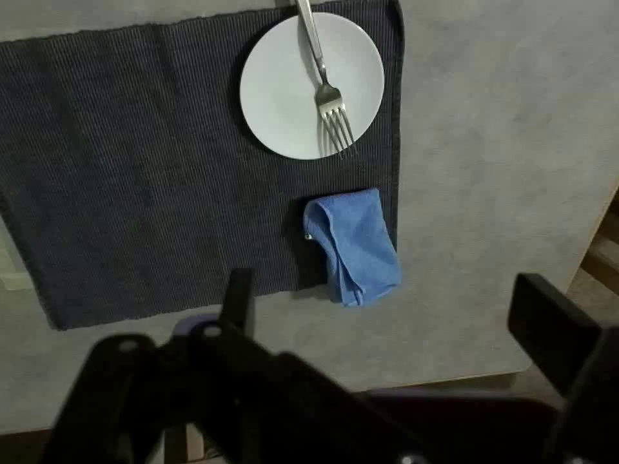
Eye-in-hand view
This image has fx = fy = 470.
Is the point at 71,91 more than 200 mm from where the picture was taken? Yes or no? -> Yes.
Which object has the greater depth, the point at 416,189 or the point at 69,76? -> point at 416,189
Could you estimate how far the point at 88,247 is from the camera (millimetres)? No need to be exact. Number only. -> 517
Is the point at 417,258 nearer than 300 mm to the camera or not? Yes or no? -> No.
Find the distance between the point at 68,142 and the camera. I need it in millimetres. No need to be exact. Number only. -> 447
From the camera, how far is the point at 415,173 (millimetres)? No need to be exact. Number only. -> 537
